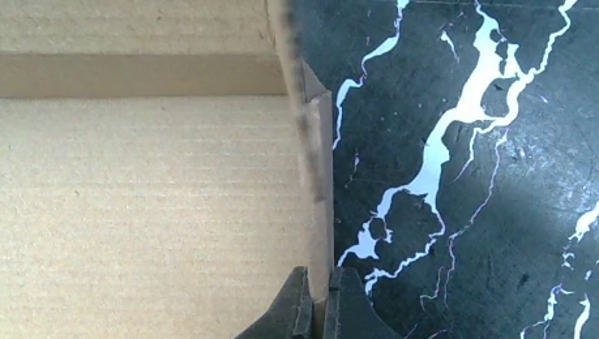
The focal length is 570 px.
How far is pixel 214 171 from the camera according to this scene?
0.170 m

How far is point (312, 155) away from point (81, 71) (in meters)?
0.064

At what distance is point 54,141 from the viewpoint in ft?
0.571

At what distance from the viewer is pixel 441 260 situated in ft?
0.601

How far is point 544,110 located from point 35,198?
0.521 ft

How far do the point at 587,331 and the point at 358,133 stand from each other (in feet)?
0.324

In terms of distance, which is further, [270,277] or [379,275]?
[379,275]

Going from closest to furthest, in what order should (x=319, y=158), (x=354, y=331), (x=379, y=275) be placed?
(x=354, y=331) → (x=319, y=158) → (x=379, y=275)

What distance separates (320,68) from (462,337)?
0.104 meters

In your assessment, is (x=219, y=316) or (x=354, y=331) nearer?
(x=354, y=331)

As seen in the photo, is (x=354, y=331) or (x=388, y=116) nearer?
(x=354, y=331)

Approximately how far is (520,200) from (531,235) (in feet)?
0.039

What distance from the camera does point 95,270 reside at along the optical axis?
0.574 ft

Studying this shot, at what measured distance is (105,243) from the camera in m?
0.174

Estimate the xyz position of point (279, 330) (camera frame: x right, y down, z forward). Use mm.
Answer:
(-3, 28, 96)

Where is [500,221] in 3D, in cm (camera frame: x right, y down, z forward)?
(6.5, 1.7, 17.8)

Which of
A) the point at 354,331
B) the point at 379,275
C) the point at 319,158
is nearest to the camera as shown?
the point at 354,331

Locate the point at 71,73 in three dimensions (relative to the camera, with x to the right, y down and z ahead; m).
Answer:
(-0.058, -0.024, 0.154)

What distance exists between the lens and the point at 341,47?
200 millimetres

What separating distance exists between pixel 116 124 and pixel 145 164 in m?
0.014

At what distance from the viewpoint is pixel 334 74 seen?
200 mm

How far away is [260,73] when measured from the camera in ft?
0.503

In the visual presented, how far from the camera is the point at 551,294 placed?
17.1 cm
